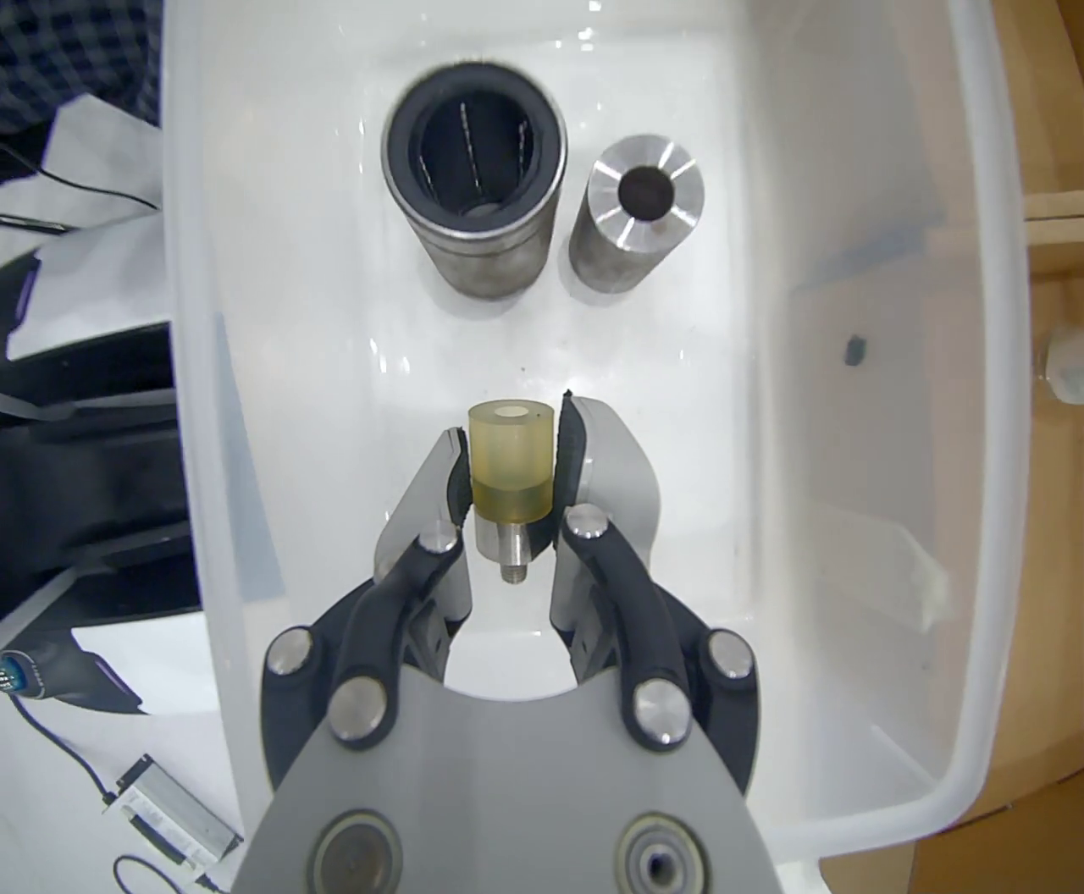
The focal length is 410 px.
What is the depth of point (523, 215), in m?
0.11
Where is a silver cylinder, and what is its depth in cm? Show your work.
Pixel: (634, 217)
Opposite edges: (591, 173), (670, 252)
Apparent size = √((670 − 591)² + (252 − 173)²) = 112 px
Actual size ≈ 3.6 cm
Depth = focal length × actual size ÷ apparent size = 410 × 3.6 ÷ 112 = 13.2 cm
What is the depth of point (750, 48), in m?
0.15
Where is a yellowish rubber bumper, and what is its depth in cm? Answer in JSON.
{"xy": [511, 458], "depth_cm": 10.4}
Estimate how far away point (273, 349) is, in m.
0.18
